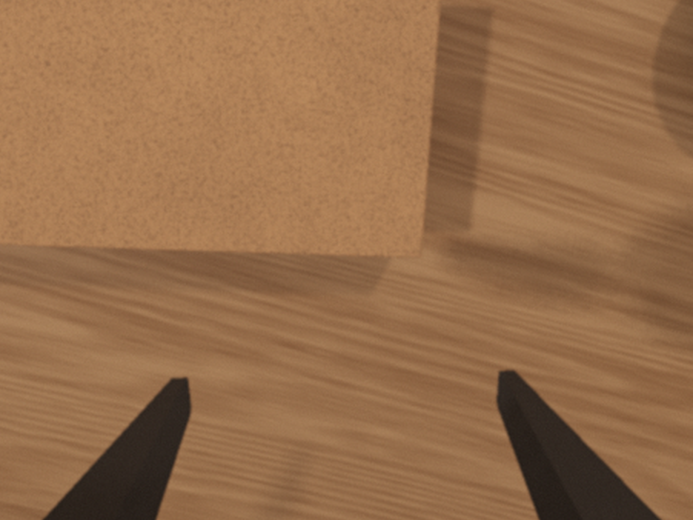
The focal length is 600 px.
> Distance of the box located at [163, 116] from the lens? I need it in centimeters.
about 23.2 cm
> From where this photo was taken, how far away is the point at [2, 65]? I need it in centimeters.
about 22.5 cm
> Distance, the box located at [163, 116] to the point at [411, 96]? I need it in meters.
about 0.096 m
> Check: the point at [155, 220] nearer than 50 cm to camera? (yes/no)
yes
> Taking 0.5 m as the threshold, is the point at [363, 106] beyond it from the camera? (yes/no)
no
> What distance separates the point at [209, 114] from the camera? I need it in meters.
about 0.231 m
